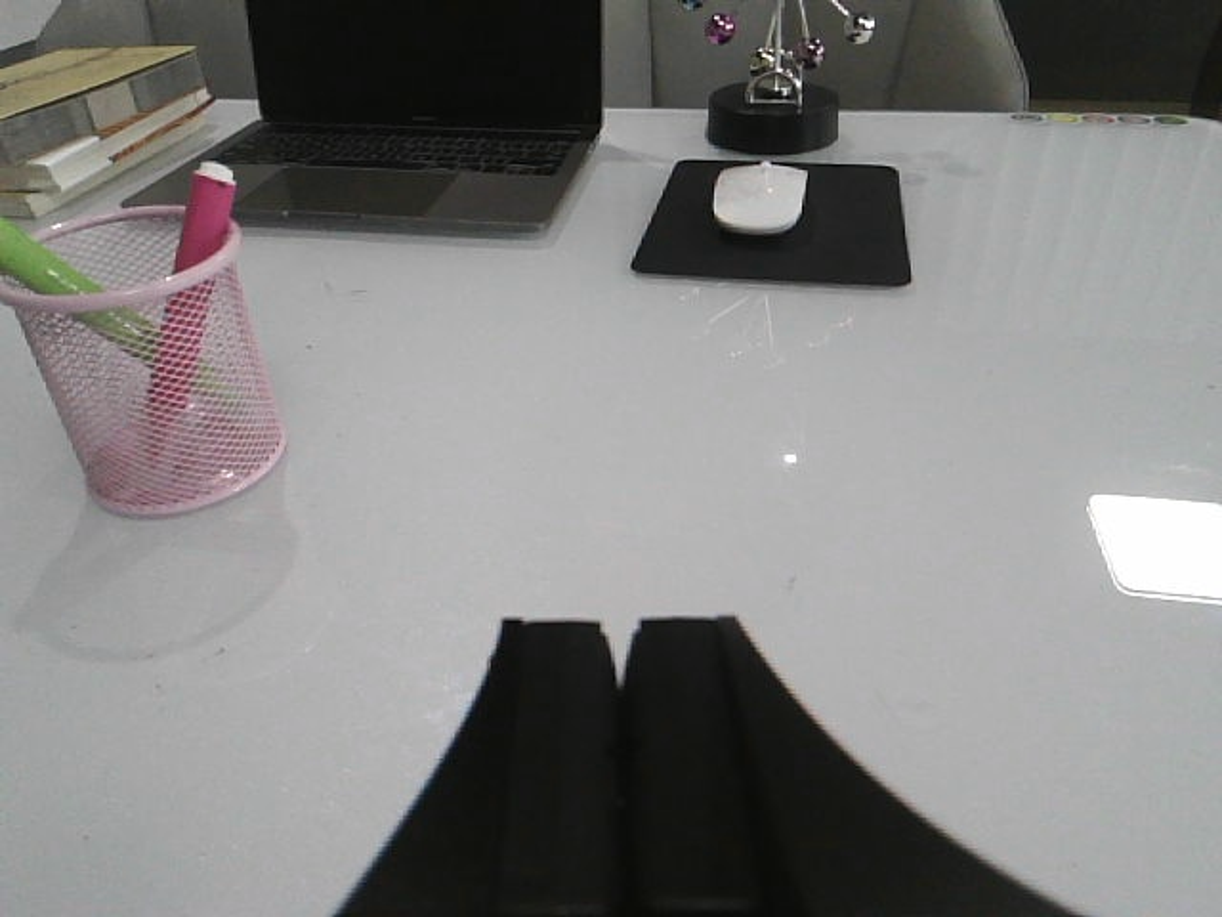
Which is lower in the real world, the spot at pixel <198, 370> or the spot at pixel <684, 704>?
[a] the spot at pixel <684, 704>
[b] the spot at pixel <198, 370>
b
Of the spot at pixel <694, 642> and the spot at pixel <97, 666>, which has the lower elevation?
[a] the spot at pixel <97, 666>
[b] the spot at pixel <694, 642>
a
